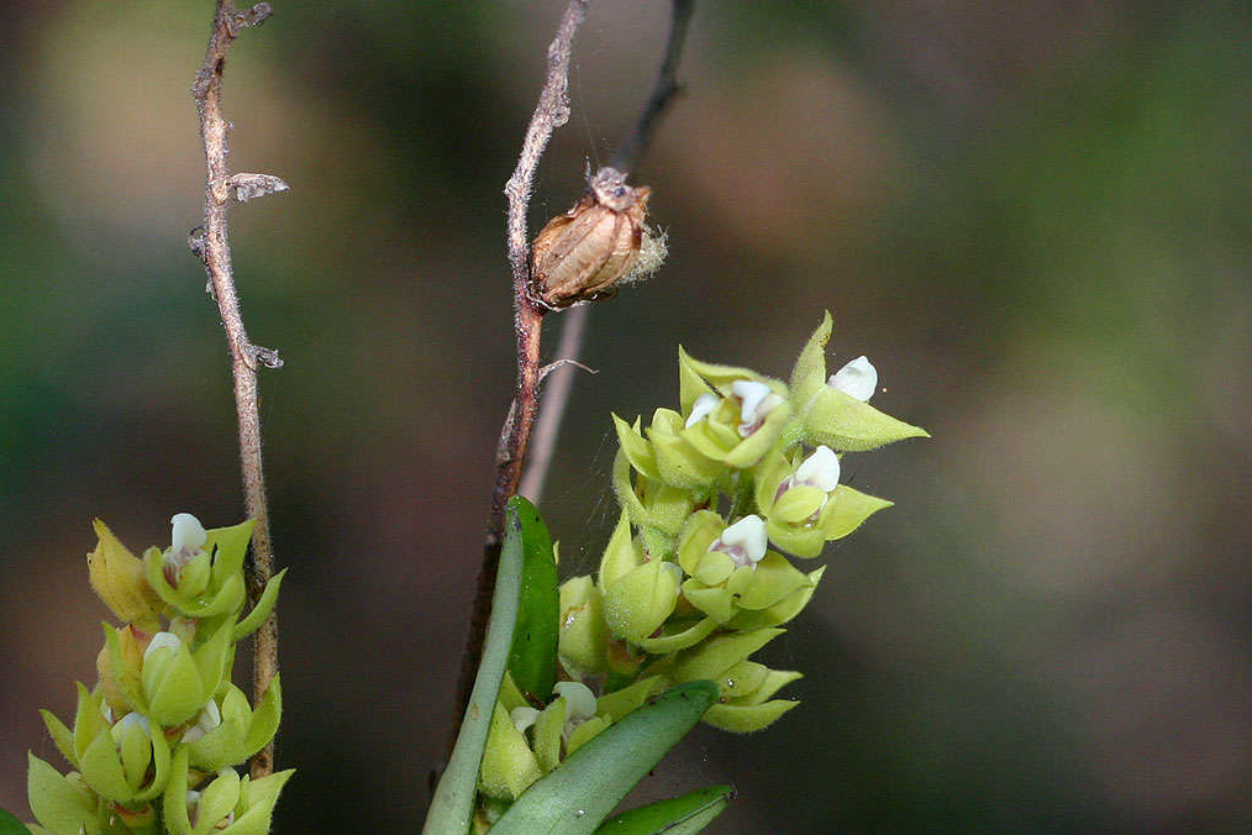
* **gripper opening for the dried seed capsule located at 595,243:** 7 millimetres
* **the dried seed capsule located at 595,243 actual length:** 11 millimetres
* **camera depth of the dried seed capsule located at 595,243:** 132 millimetres
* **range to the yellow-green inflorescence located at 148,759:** 130 millimetres
